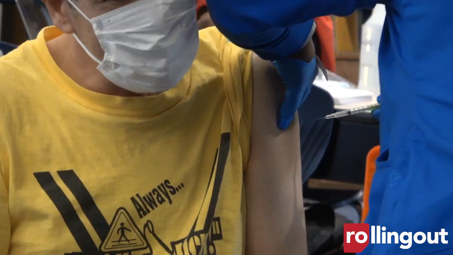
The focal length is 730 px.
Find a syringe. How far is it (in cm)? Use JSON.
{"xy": [353, 111], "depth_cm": 127.9}
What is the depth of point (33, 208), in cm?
88.8
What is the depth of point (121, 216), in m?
0.926
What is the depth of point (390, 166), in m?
0.829
